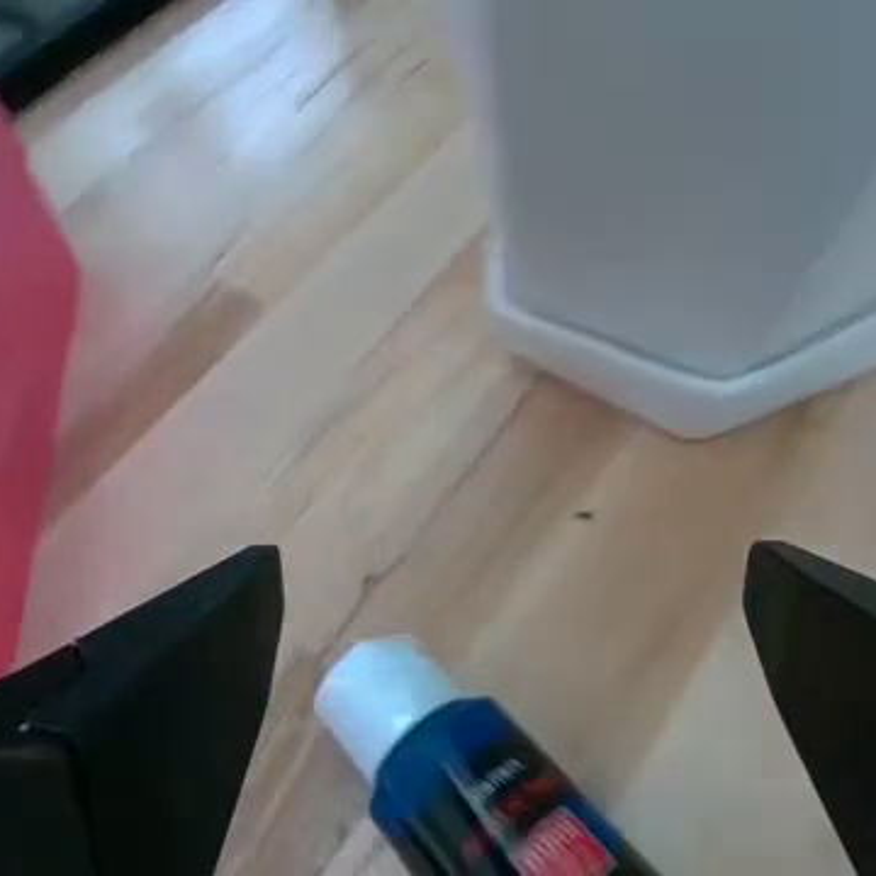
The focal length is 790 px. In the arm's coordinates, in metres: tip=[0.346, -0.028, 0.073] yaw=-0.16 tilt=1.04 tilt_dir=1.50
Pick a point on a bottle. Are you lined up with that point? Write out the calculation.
Bottle: pixel (470, 784)
Going straight down, the gripper lands at: (565, 764)
Error right in the image ≈ -0.016 m
Error up in the image ≈ -0.013 m
Image right, in the arm's axes = (cos(yaw), sin(yaw)) = (cos(-0.16), sin(-0.16)) = (0.987, -0.159)
Image up, in the arm's axes = (-sin(yaw), cos(yaw)) = (0.159, 0.987)
Move = error right × image right + error up × image up = -0.016 × (0.987, -0.159) + (-0.013) × (0.159, 0.987) = (-0.018, -0.010) m
New position = tip + move = (0.346, -0.028) + (-0.018, -0.010) = (0.328, -0.038) m
Distance to move = √((-0.018)² + (-0.010)²) = 0.021 m
Lined up (within 0.02 m)? 0.021 ≥ 0.02, so no
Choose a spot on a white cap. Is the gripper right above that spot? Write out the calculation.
White cap: pixel (378, 687)
Going straight down, the gripper lands at: (565, 764)
Error right in the image ≈ -0.035 m
Error up in the image ≈ 0.009 m
Image right, in the arm's axes = (cos(yaw), sin(yaw)) = (cos(-0.16), sin(-0.16)) = (0.987, -0.159)
Image up, in the arm's axes = (-sin(yaw), cos(yaw)) = (0.159, 0.987)
Move = error right × image right + error up × image up = -0.035 × (0.987, -0.159) + 0.009 × (0.159, 0.987) = (-0.033, 0.014) m
New position = tip + move = (0.346, -0.028) + (-0.033, 0.014) = (0.313, -0.014) m
Distance to move = √((-0.033)² + 0.014²) = 0.036 m
Lined up (within 0.02 m)? 0.036 ≥ 0.02, so no
